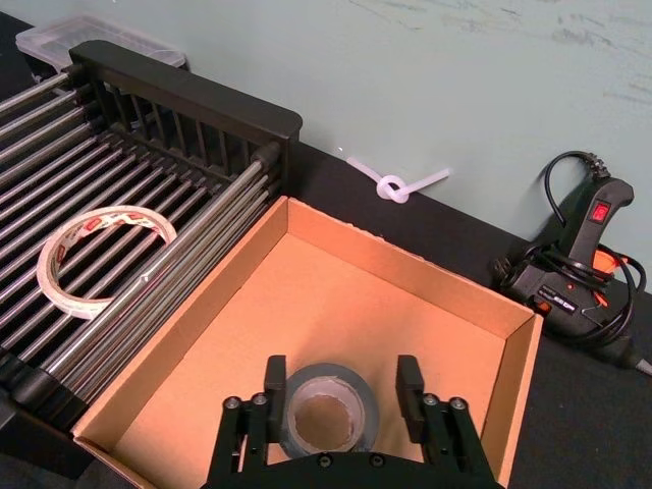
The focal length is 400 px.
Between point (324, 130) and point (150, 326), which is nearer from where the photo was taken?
point (150, 326)

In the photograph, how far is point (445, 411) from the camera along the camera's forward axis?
156 millimetres

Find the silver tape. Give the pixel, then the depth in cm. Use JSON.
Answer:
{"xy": [328, 419], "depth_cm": 24.5}

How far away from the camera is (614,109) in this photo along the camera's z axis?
0.249 metres

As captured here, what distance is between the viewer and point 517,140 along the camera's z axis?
0.295 meters

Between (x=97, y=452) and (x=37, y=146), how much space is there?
0.276m

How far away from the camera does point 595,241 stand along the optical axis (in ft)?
0.872

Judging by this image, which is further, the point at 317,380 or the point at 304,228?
the point at 304,228

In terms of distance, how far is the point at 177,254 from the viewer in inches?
8.73

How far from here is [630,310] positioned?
25.5 cm

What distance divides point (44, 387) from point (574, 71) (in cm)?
33.3

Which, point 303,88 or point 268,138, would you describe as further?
point 303,88

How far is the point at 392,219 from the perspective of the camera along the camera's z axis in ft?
1.163

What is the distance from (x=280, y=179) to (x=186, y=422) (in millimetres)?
176

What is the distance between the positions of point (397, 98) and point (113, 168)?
0.253m

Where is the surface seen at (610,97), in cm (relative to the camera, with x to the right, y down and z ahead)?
(17.5, -9.5, 24.6)

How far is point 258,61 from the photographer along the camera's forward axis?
1.226 feet

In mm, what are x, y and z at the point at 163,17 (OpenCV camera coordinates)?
(-166, -235, 400)
